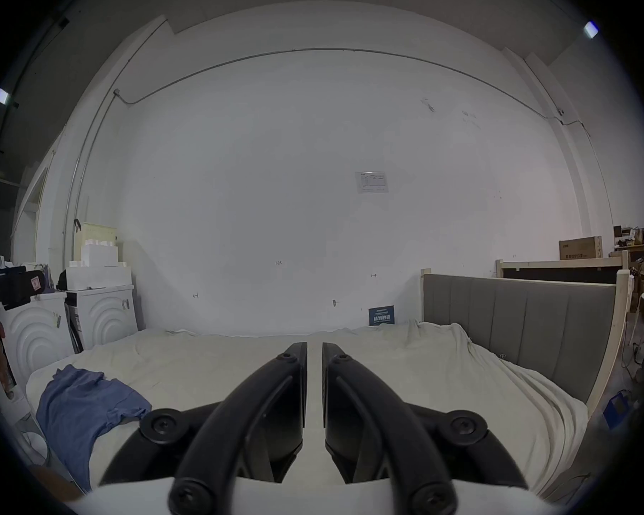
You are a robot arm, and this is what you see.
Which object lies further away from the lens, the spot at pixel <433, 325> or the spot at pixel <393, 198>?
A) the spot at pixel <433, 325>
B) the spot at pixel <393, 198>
B) the spot at pixel <393, 198>
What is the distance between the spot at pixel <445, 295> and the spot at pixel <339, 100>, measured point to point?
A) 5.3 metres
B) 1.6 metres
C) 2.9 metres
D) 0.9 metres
B) 1.6 metres
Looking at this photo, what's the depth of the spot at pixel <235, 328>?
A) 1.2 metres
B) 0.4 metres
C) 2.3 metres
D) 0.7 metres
A) 1.2 metres
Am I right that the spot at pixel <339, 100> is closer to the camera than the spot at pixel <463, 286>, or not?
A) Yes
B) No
B) No
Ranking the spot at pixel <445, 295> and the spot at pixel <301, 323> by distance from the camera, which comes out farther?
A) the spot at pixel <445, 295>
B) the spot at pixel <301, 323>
B) the spot at pixel <301, 323>
